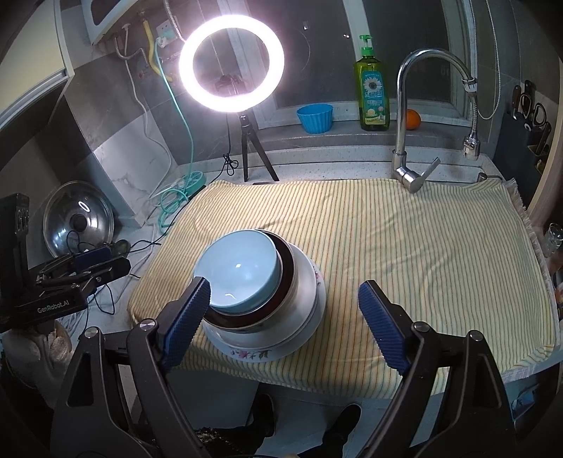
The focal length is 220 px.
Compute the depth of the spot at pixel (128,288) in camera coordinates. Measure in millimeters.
441 mm
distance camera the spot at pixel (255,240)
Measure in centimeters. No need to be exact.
24 cm
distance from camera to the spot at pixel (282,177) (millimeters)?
585 mm
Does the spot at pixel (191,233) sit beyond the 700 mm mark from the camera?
no
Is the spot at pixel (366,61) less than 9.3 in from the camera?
no
